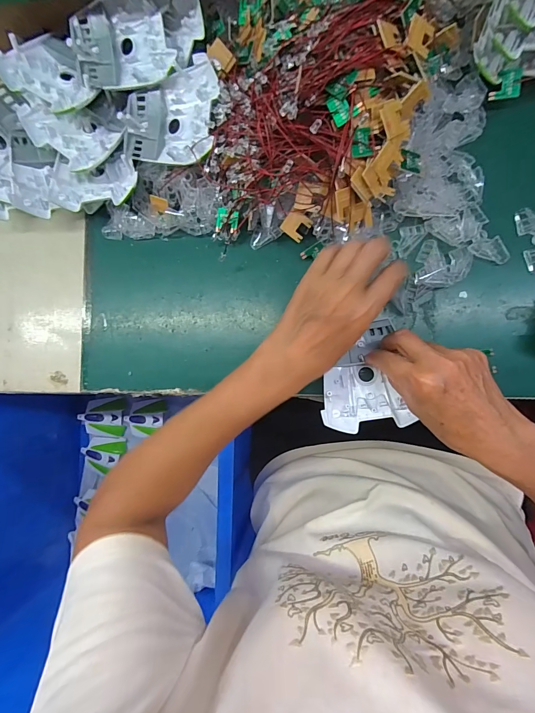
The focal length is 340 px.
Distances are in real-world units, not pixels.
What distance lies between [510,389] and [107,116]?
0.53 meters

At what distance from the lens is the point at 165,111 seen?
14.17 inches

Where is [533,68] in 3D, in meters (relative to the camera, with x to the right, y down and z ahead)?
(0.256, -0.277, 0.326)

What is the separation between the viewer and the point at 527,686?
185 mm

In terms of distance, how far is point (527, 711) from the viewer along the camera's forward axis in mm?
175

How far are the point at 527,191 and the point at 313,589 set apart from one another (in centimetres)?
41.7

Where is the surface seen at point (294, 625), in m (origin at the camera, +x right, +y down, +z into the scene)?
(0.018, 0.181, 0.228)

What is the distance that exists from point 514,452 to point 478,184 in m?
0.26

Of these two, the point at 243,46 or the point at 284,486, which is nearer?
the point at 243,46

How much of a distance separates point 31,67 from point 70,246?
182mm

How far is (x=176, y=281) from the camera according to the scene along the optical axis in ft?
1.31

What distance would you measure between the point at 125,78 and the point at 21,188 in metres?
0.17

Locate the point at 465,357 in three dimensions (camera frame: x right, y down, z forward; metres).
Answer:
(0.159, 0.001, 0.272)

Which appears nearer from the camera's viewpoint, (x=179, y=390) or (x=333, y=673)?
(x=333, y=673)

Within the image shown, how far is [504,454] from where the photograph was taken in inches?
10.40

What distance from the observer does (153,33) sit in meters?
0.34

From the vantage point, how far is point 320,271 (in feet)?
0.92

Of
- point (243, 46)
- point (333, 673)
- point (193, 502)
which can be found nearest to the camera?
point (333, 673)

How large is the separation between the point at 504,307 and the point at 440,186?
13.5 centimetres

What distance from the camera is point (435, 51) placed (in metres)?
0.33

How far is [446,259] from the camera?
0.34 m

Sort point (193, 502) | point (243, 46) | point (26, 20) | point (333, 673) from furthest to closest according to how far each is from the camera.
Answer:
point (193, 502)
point (26, 20)
point (243, 46)
point (333, 673)

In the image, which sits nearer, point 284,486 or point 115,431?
point 284,486
